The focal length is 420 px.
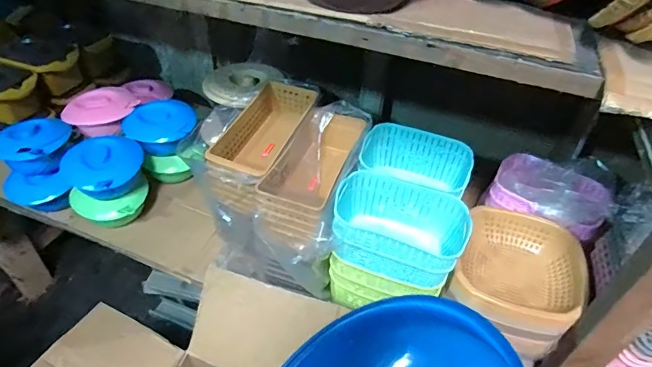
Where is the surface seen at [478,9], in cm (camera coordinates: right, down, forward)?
(25.3, -29.1, 70.5)

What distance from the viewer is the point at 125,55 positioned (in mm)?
1411

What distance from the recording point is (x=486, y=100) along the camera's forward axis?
4.022ft

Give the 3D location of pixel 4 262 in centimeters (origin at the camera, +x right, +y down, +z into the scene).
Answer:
(-106.6, 26.0, 140.1)

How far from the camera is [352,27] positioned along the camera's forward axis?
638 mm

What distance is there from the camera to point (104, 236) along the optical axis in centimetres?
109.2

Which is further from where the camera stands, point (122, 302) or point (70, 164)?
point (122, 302)

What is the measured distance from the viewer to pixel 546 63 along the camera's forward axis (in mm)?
574

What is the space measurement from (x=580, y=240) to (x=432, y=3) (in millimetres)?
567

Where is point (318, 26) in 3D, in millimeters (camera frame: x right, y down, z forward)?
(-12, -243, 654)

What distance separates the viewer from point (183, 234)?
1.10 metres

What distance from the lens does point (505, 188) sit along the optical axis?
3.079 feet

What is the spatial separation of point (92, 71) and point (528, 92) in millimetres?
1304

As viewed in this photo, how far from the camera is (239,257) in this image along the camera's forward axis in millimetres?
974

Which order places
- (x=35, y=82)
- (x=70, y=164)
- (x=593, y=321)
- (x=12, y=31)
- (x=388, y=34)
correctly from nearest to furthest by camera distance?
(x=388, y=34) → (x=593, y=321) → (x=70, y=164) → (x=35, y=82) → (x=12, y=31)

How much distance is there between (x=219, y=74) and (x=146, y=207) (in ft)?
1.34

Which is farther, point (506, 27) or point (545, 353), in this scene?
point (545, 353)

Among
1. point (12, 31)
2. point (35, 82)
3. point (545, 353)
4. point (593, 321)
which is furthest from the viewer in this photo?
point (12, 31)

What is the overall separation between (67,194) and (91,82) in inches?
17.38

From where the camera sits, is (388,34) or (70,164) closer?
(388,34)

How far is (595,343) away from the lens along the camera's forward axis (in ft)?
2.26

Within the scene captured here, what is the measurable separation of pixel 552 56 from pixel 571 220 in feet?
1.32

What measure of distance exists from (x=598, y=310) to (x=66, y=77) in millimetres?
1441
